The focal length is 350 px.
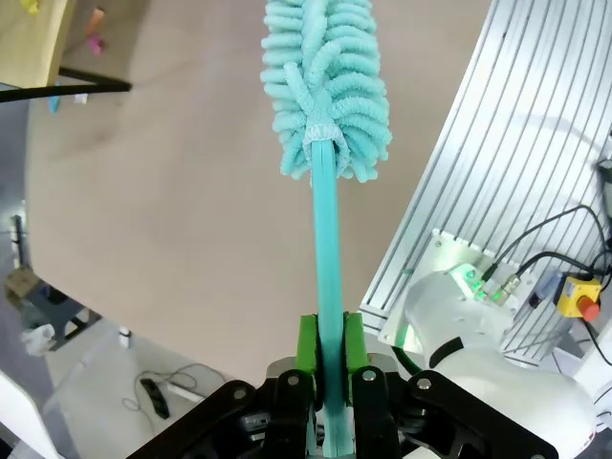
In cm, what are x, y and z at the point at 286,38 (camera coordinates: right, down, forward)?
(-1.0, -8.8, 13.8)

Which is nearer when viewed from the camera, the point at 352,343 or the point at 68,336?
the point at 352,343

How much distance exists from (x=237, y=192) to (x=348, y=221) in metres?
0.145

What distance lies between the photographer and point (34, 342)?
1.212 m

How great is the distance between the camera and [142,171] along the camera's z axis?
438 mm

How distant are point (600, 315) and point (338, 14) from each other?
73.6cm

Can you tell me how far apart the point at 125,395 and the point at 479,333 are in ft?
7.846

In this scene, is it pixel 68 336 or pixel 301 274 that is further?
pixel 68 336

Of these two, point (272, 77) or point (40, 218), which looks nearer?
point (272, 77)

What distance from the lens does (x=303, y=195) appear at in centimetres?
42.5

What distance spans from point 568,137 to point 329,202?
0.580 m

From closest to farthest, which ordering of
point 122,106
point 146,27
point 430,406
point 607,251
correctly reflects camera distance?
1. point 430,406
2. point 146,27
3. point 122,106
4. point 607,251

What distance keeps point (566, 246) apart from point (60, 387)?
1831 mm

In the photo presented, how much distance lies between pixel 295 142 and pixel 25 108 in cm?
207.0

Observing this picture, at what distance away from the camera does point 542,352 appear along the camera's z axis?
62.5cm

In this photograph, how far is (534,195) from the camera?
1.695 feet

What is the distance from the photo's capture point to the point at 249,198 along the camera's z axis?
435 mm

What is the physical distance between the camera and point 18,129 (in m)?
1.400

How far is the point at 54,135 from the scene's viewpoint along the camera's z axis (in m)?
0.432

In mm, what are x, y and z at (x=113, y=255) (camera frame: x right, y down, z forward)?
(-314, 32, 496)

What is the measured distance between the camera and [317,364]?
4.68 inches

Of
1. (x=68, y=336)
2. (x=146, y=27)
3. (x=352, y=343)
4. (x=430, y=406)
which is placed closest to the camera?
(x=430, y=406)

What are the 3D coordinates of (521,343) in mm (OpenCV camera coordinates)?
(452, 230, 620)
